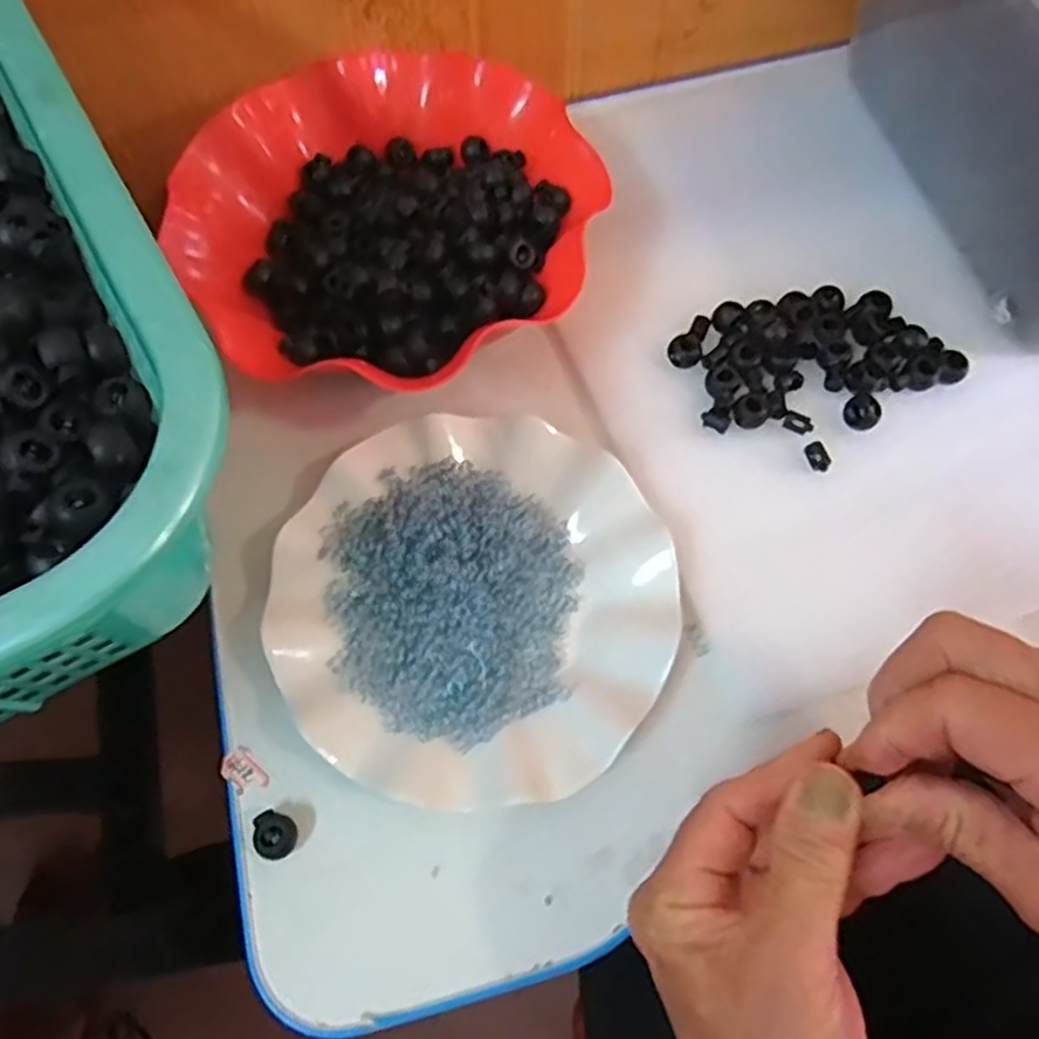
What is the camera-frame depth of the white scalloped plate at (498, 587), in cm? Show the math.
Edges: (261, 620), (683, 620)
Physical size parallel to the image plane: about 19.1 cm
Apparent size = 683 - 261 = 422 px
Focal length: about 790 px
Distance = focal length * physical size / apparent size = 790 * 19.1 / 422 = 35.8 cm
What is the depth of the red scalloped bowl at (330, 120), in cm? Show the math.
Edges: (165, 201), (611, 201)
Physical size parallel to the image plane: about 24.4 cm
Apparent size = 611 - 165 = 446 px
Distance = focal length * physical size / apparent size = 790 * 24.4 / 446 = 43.2 cm
